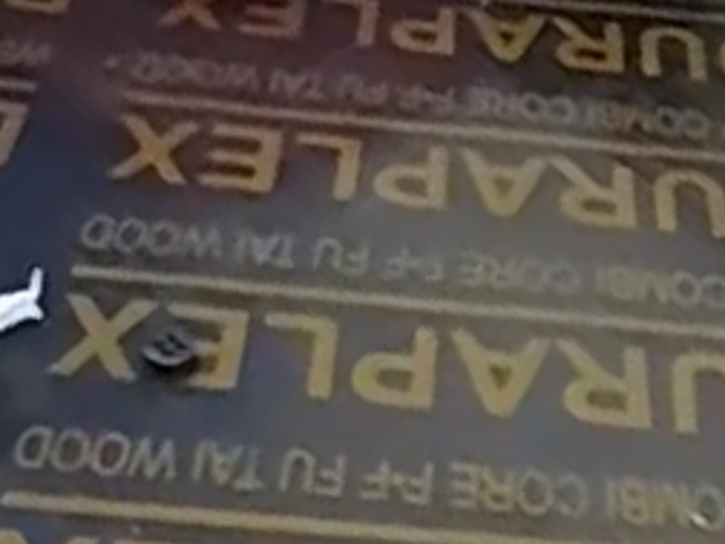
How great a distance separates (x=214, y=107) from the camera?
619mm

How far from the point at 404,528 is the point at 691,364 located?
0.123 m

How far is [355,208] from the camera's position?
0.581 metres

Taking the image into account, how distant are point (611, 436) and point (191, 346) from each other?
0.451 feet

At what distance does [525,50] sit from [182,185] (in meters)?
0.165

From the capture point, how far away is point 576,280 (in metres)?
0.560

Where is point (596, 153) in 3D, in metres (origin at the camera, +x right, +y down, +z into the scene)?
(0.090, -0.045, 0.613)

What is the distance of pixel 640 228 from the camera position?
1.911 feet

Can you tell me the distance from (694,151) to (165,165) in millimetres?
204

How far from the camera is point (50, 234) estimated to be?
55.3 centimetres

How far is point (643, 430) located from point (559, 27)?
0.226 m

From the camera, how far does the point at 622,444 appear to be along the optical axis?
506 millimetres

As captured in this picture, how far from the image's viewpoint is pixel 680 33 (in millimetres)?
678

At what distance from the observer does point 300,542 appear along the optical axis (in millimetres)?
469

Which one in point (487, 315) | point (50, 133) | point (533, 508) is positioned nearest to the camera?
point (533, 508)

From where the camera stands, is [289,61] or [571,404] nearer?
[571,404]

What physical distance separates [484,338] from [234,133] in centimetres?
13.6

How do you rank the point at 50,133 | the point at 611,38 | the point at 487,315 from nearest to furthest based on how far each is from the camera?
the point at 487,315 < the point at 50,133 < the point at 611,38

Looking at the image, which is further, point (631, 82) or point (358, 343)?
point (631, 82)

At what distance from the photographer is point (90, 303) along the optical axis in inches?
20.97

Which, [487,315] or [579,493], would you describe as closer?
[579,493]

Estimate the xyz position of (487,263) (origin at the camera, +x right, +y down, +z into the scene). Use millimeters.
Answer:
(44, -3, 563)

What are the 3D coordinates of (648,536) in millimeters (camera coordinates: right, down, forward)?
(86, 79, 479)
